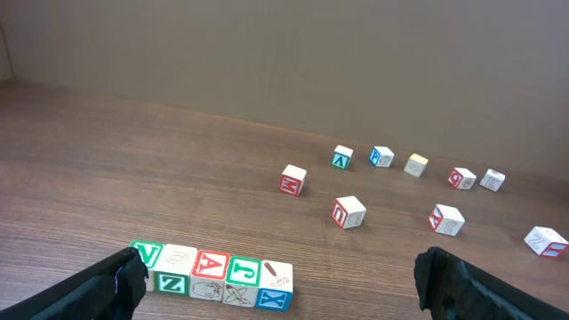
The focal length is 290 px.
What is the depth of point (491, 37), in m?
0.523
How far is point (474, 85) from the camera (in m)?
0.567
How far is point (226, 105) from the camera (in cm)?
60.2
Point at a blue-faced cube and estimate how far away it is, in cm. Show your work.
Position in the image: (276, 289)
Edge pixels: (260, 283), (292, 288)
Size in pixels = √((292 − 260)² + (288 − 283)²) = 32 px
True size ≈ 2.8 cm
Depth = focal length × true size / size in pixels = 290 × 2.8 / 32 = 25.4 cm
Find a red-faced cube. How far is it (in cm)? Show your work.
Position in the image: (293, 176)
Edge pixels: (287, 193), (296, 167)
Size in pixels = √((296 − 287)² + (193 − 167)²) = 28 px
True size ≈ 4.0 cm
Depth = focal length × true size / size in pixels = 290 × 4.0 / 28 = 41.4 cm
